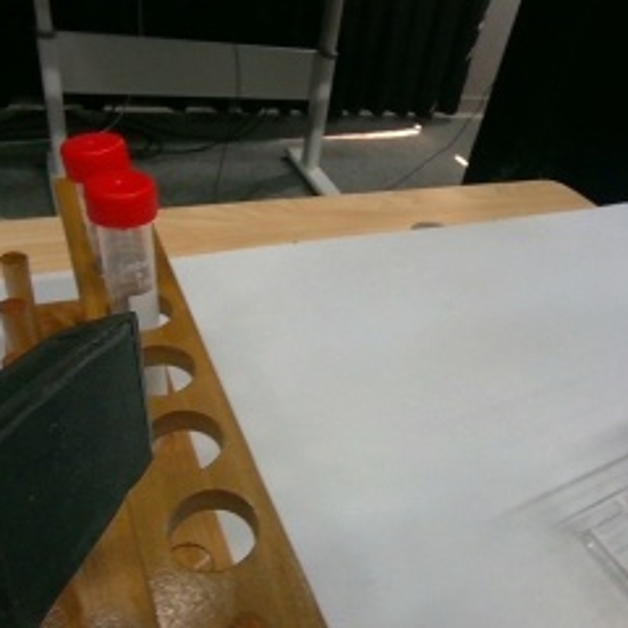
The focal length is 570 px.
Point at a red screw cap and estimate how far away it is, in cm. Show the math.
Position in the image: (92, 150)
Opposite edges: (63, 164), (125, 143)
Apparent size = √((125 − 63)² + (164 − 143)²) = 65 px
Real size ≈ 2.1 cm
Distance = focal length × real size ÷ apparent size = 570 × 2.1 ÷ 65 = 18.4 cm
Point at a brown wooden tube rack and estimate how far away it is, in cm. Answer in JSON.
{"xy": [168, 574], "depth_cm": 13.3}
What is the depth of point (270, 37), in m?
1.987
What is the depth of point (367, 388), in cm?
31.7
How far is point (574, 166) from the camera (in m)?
1.461
